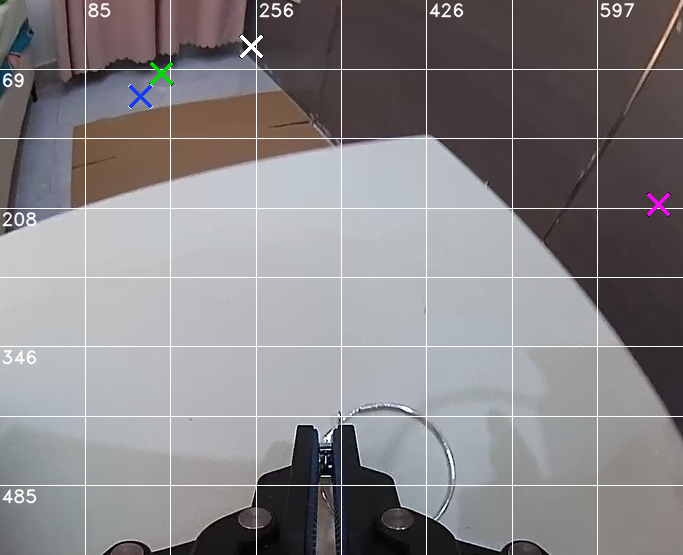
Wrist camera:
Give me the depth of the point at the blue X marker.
113.4 centimeters.
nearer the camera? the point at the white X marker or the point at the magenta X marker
The point at the magenta X marker.
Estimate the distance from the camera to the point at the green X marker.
126.8 centimeters.
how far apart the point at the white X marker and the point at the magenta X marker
147.0 centimeters.
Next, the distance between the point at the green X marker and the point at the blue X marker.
20.6 centimeters.
